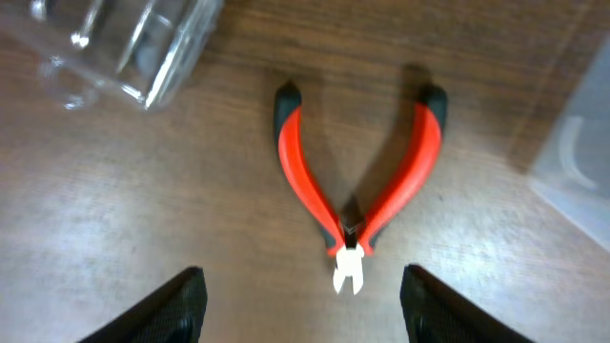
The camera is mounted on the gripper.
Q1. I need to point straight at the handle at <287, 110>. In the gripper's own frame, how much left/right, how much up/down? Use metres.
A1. left by 0.006 and up by 0.041

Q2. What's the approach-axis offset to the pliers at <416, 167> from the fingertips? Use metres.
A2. 0.048

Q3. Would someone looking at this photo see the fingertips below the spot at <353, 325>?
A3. no

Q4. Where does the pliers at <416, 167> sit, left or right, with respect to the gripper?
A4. right

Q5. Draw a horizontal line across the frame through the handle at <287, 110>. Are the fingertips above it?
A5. no

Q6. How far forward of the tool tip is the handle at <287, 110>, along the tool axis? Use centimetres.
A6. 4.8

